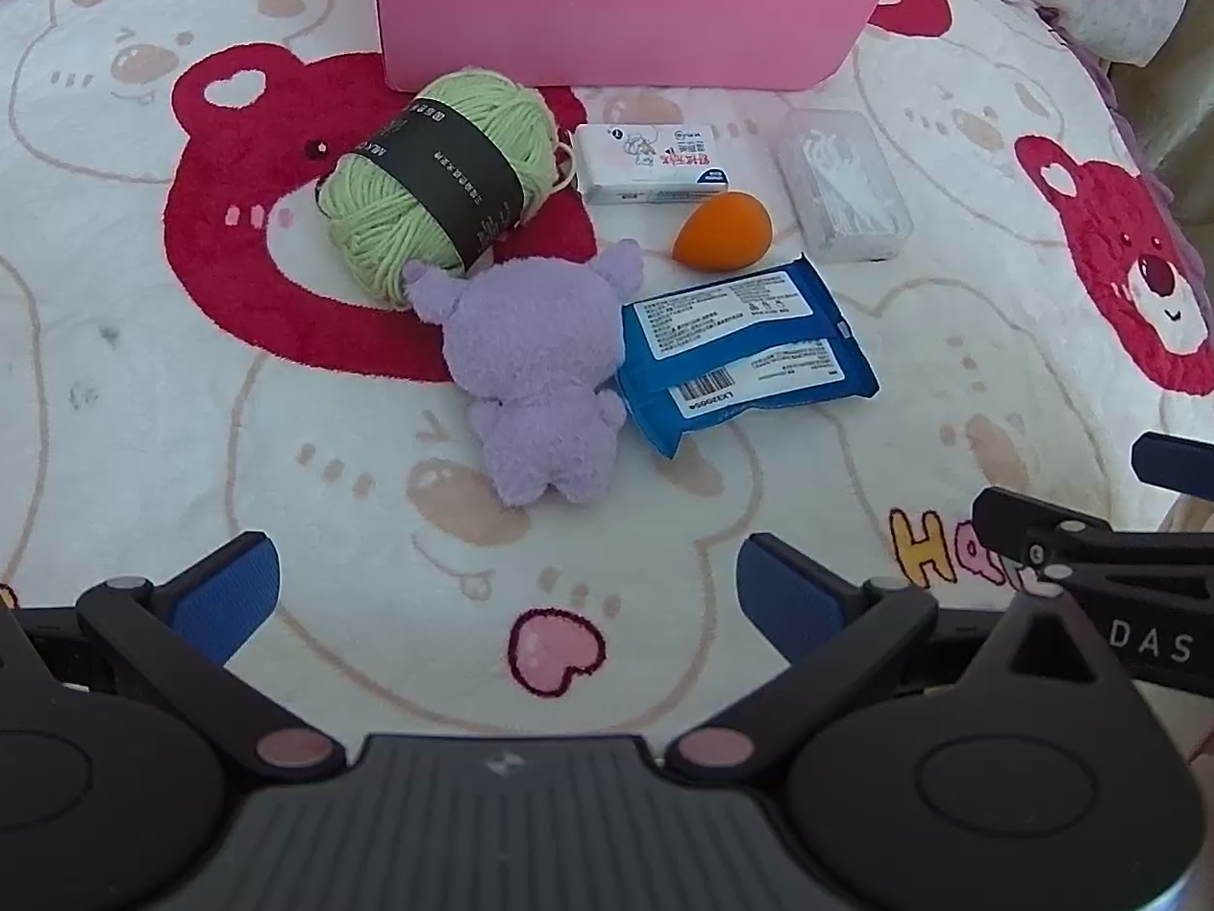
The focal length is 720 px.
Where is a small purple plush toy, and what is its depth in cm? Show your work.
Position in the image: (533, 328)
Edge pixels: (522, 258), (546, 489)
Apparent span = √((546 - 522)² + (489 - 258)²) = 232 px
Physical span ≈ 9.8 cm
Distance from the camera = focal length × physical span / apparent span = 720 × 9.8 / 232 = 30.4 cm
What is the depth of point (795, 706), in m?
0.065
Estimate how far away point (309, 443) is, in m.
0.308
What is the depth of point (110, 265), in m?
0.340
